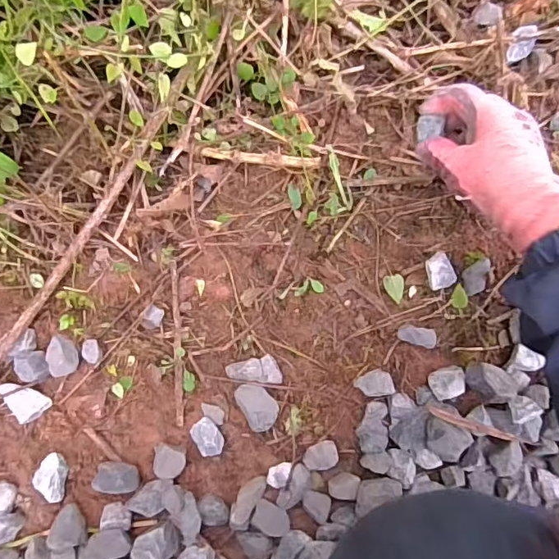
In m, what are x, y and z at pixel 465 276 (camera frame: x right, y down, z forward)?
(0.182, -0.003, 0.499)

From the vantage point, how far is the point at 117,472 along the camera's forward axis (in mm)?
474

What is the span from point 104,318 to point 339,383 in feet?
0.790

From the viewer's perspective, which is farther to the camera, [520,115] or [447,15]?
[447,15]

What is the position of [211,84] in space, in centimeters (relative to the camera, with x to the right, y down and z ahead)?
(-6.9, -19.6, 50.0)

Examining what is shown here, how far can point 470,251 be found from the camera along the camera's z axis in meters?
0.501

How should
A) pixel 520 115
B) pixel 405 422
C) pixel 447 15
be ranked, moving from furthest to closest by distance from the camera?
pixel 447 15 → pixel 405 422 → pixel 520 115

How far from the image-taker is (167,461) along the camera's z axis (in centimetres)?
47.5

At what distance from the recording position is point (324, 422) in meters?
0.486

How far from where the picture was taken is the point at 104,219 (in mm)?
500

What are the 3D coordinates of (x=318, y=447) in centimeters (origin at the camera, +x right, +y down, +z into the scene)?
(3.6, 15.5, 46.9)

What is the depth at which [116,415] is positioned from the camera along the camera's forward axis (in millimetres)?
498

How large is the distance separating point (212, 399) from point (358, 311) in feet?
0.551

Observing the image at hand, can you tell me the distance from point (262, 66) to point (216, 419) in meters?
0.363

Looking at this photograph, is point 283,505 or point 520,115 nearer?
point 520,115

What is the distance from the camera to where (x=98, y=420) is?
1.628 feet

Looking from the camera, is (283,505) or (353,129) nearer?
(283,505)

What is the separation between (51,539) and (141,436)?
11.8cm

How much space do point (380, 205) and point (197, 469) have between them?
321 mm

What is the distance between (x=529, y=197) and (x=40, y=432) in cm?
48.2

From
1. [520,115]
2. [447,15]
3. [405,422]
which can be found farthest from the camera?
[447,15]

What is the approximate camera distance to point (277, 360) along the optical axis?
0.497 metres

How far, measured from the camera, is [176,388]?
0.489 metres
